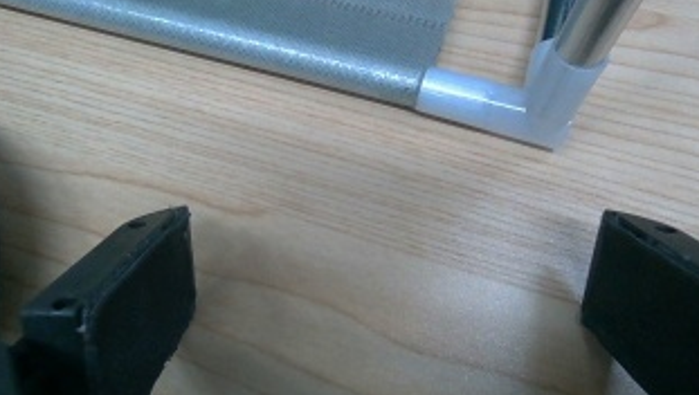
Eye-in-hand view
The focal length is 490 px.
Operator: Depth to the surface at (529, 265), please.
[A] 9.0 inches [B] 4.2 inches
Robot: B
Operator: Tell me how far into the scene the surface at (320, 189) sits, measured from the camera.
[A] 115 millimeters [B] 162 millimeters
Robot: A
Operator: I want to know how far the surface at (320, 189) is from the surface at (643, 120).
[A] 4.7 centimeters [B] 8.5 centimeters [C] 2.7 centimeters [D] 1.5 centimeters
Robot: B
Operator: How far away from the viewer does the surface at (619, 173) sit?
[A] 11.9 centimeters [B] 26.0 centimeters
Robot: A
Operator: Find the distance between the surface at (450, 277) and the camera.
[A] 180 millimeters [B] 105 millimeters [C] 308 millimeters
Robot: B
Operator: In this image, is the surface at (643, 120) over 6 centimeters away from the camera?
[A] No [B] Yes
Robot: B
